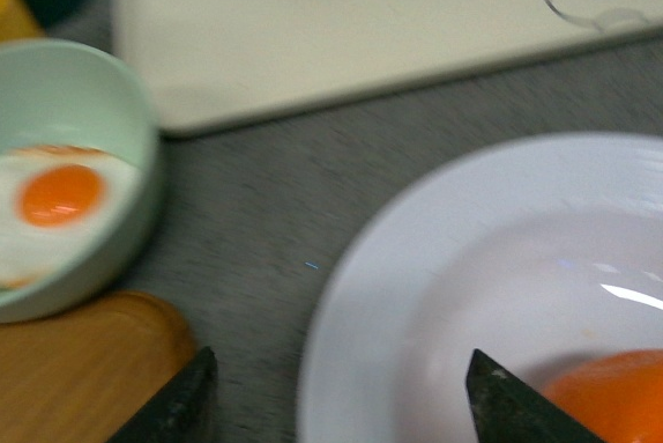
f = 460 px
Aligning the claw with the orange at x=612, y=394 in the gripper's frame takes 8 cm right and 3 cm down.
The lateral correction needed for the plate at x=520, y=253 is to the right.
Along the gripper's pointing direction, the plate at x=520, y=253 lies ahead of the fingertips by 9 cm.
